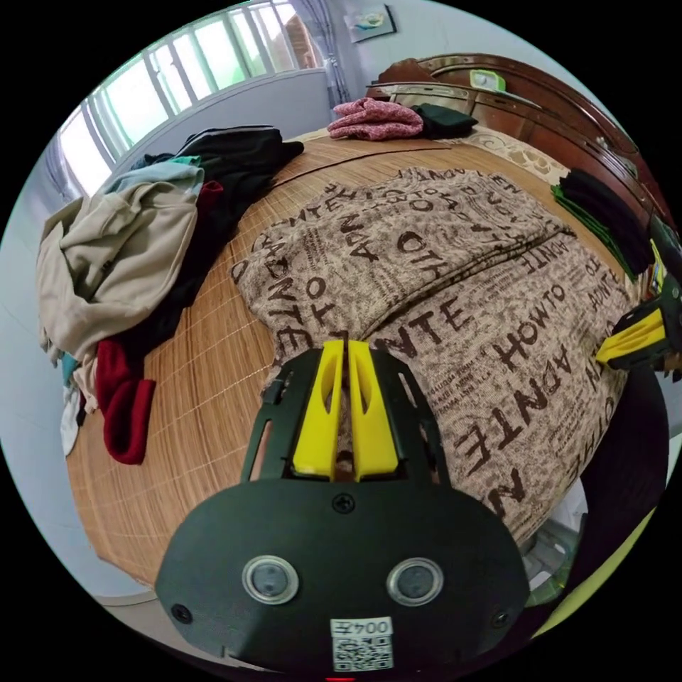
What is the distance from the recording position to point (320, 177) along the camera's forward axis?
0.570 m

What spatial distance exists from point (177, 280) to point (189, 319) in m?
0.109

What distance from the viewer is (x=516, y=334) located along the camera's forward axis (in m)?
0.232

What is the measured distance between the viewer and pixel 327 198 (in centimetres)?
44.4

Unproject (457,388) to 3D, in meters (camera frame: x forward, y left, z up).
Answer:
(0.226, -0.143, -0.052)

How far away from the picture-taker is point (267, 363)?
0.295 m

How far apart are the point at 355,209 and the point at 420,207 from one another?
16.0 cm

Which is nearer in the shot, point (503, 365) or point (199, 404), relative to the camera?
point (503, 365)

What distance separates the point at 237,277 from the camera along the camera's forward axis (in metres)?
0.337

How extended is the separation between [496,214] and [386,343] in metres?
0.440

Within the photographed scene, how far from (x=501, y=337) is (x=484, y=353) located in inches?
1.63

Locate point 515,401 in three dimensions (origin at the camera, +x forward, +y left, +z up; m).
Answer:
(0.198, -0.223, -0.071)

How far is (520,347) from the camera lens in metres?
0.224

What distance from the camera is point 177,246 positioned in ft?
1.104

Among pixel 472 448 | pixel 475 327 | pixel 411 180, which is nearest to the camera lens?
pixel 472 448

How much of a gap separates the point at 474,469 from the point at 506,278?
31.2cm

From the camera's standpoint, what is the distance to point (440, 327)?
0.867 ft

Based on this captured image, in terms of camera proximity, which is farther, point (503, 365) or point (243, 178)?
point (243, 178)

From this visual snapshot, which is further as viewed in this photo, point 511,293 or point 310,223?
point 310,223

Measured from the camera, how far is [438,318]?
0.270 metres

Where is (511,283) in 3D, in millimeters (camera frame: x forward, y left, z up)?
(269, -294, 111)

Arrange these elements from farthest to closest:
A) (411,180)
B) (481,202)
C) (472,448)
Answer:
1. (411,180)
2. (481,202)
3. (472,448)

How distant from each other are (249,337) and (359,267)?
0.217 m
